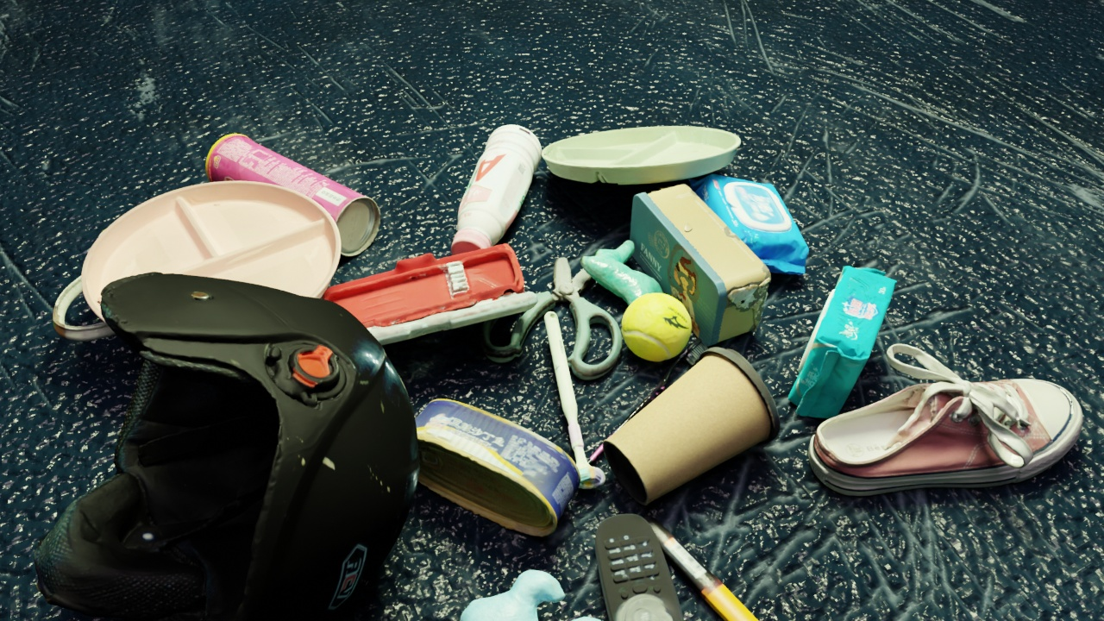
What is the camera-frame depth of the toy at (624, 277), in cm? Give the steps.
Edge pixels: (599, 249), (632, 302)
Real size across the view ≈ 6.4 cm
Size in pixels = √((632 − 599)² + (302 − 249)²) = 62 px
Focal length ≈ 790 px
Depth = focal length × real size / size in pixels = 790 × 6.4 / 62 = 81.5 cm
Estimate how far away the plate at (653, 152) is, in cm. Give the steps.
Edge pixels: (541, 156), (741, 143)
Real size across the view ≈ 23.3 cm
Size in pixels = √((741 − 541)² + (156 − 143)²) = 200 px
Depth = focal length × real size / size in pixels = 790 × 23.3 / 200 = 92.0 cm
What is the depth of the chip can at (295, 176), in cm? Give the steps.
Edge pixels: (212, 145), (375, 237)
Real size across the view ≈ 21.1 cm
Size in pixels = √((375 − 212)² + (237 − 145)²) = 187 px
Depth = focal length × real size / size in pixels = 790 × 21.1 / 187 = 89.1 cm
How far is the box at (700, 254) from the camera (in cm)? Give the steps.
Edge pixels: (642, 192), (753, 330)
Real size across the view ≈ 17.9 cm
Size in pixels = √((753 − 642)² + (330 − 192)²) = 177 px
Depth = focal length × real size / size in pixels = 790 × 17.9 / 177 = 79.9 cm
